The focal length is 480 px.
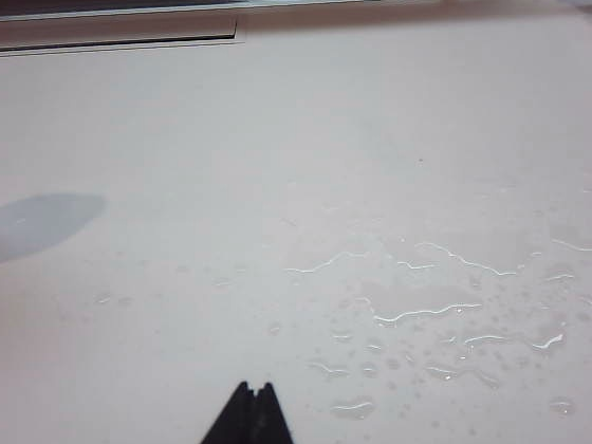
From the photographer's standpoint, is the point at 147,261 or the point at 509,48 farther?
the point at 509,48

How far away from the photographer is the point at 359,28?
0.617 m

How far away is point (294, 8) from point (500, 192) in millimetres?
482

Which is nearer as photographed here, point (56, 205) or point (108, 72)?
point (56, 205)

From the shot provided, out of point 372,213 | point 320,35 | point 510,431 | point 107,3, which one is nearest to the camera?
point 510,431

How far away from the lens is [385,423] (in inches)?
8.23

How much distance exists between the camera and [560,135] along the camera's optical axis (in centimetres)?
38.8

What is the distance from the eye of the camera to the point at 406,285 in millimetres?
270

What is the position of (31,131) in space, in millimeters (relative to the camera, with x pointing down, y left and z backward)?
(-81, 237, -434)

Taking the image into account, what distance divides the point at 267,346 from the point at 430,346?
0.265ft

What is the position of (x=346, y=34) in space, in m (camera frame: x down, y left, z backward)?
(-0.235, -0.063, -0.601)

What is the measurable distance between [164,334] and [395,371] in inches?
4.67

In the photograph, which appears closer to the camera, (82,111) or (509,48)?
(82,111)

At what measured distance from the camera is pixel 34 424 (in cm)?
21.7

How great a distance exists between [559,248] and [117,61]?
49.7 centimetres

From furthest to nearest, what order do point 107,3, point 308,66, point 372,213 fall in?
point 107,3, point 308,66, point 372,213

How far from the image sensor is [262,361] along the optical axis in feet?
0.775

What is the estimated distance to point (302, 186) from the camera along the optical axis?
1.146 feet

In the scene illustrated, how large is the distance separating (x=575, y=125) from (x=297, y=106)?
0.783ft

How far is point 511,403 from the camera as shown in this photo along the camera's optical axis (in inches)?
8.41

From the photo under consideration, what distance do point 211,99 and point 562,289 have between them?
1.130 feet

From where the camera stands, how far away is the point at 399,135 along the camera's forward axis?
1.309ft

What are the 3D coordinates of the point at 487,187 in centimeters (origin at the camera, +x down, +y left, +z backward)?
(-2.4, -13.5, -33.8)
